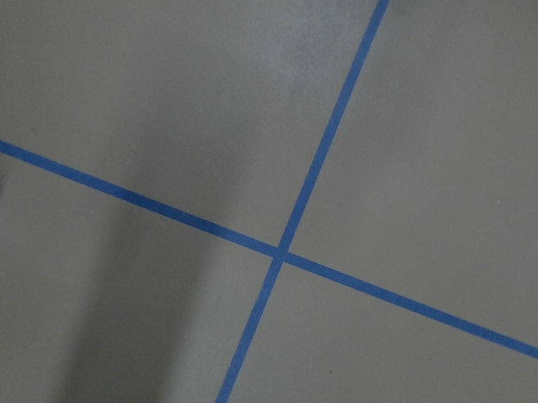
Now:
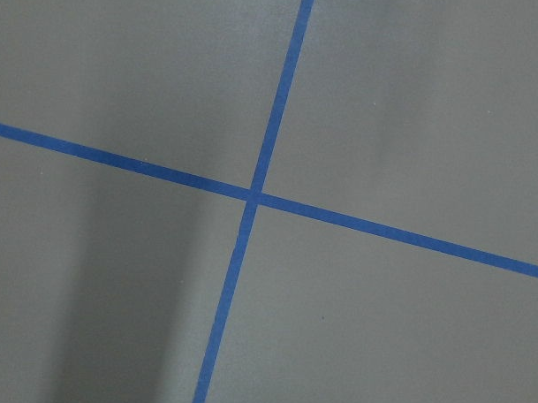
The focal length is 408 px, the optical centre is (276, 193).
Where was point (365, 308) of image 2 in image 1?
[370, 368]
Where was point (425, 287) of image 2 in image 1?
[426, 354]
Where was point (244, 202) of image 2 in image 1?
[270, 259]
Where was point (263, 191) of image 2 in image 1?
[290, 250]
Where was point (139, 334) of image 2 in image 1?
[160, 370]
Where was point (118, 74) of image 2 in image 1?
[172, 131]
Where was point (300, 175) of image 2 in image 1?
[324, 239]
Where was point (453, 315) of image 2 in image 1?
[449, 383]
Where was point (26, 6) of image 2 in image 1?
[97, 61]
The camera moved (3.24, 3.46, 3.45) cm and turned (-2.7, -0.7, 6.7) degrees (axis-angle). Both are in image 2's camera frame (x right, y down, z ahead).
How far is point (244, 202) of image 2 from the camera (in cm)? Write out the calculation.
Match in image 1: (270, 259)
Lens distortion: small
With the camera's turn undone = (270, 259) rotated by (2.7, 0.7, -6.7) degrees = (282, 239)
Disparity in x = 282 - 244 = 38 px
Pixels from centre = 282 - 276 = 6 px
Depth = (focal length * move right - pixels from centre * move ahead) / disparity = (408 * 3.24 - 6 * 3.45) / 38 = (1321.92 - 20.7) / 38 = 1301.22 / 38 = 34.2 cm
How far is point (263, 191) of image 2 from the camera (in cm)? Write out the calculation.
Match in image 1: (290, 250)
Lens distortion: small
With the camera's turn undone = (290, 250) rotated by (2.7, 0.7, -6.7) degrees = (300, 228)
Disparity in x = 300 - 263 = 37 px
Pixels from centre = 300 - 276 = 24 px
Depth = (focal length * move right - pixels from centre * move ahead) / disparity = (408 * 3.24 - 24 * 3.45) / 37 = (1321.92 - 82.8) / 37 = 1239.12 / 37 = 33.5 cm
